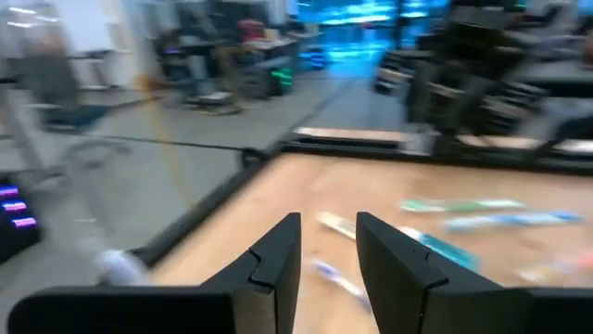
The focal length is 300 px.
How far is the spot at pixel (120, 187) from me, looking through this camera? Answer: It's about 2547 millimeters away.
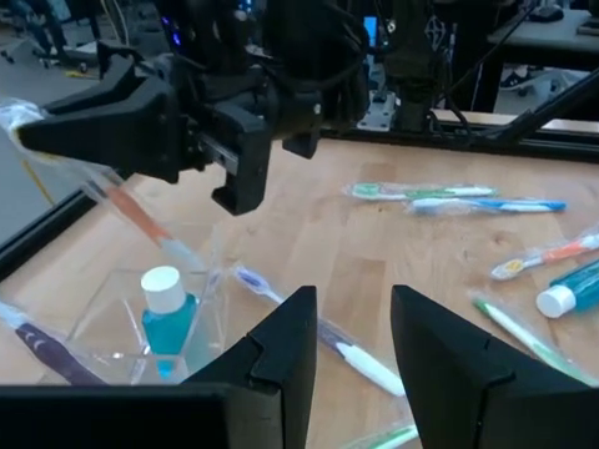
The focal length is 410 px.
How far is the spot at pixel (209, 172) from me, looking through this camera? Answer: It's about 549 millimeters away.
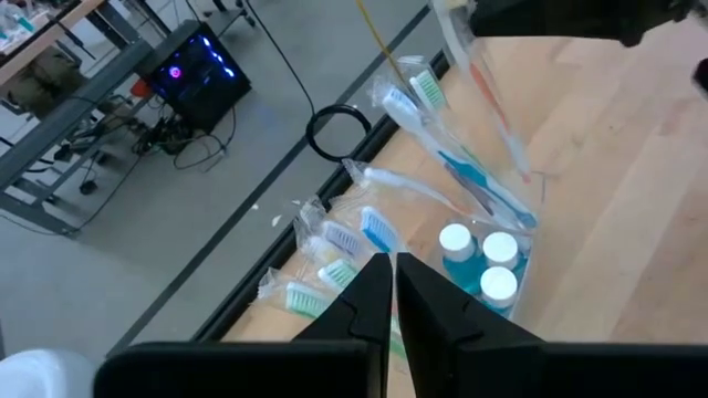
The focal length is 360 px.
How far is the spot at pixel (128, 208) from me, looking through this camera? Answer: It's about 2179 millimeters away.
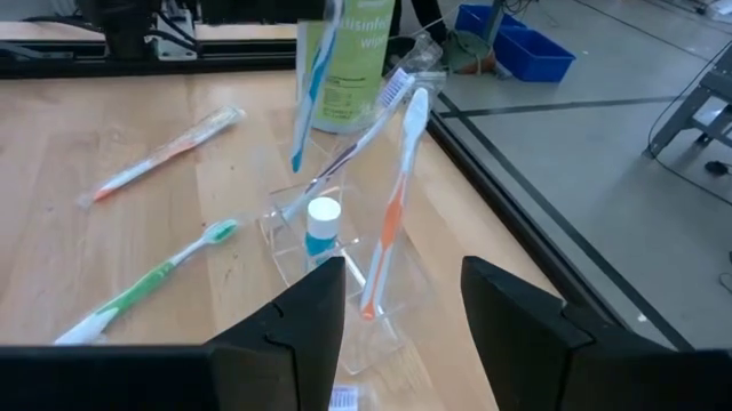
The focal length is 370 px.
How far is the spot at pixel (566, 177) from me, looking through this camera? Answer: It's about 1984 millimeters away.
